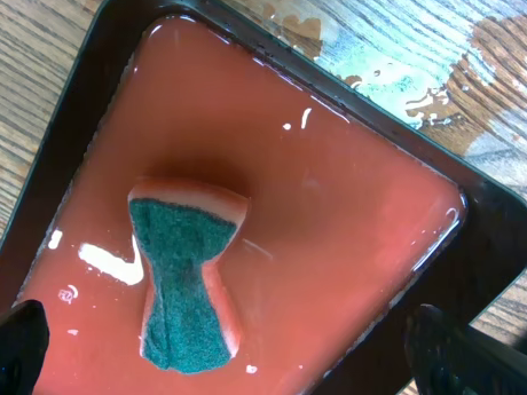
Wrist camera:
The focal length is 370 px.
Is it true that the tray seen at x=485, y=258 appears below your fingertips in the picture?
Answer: No.
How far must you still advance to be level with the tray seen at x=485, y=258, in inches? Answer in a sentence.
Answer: That'd be 2.6 inches.
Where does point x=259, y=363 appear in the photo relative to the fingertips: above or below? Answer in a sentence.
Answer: In the photo, point x=259, y=363 is below the fingertips.
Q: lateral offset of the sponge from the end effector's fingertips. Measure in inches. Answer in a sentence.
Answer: That's 0.7 inches to the left.
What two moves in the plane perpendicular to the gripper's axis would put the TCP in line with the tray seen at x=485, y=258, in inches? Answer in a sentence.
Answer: It's 4.6 inches to the right and 1.2 inches down in the gripper's frame.
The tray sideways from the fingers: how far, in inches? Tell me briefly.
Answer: From here, 4.6 inches to the right.
